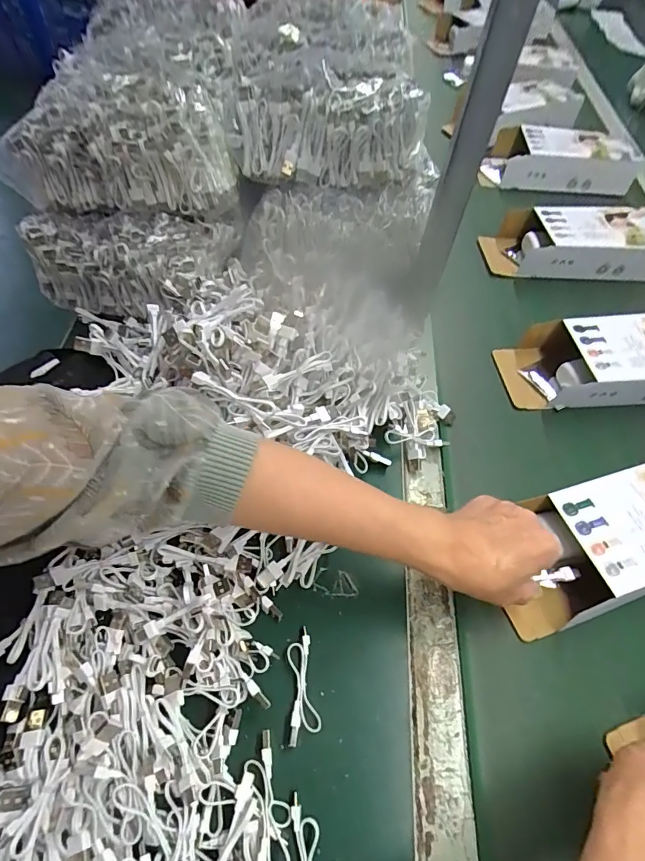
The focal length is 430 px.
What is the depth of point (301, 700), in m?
0.322
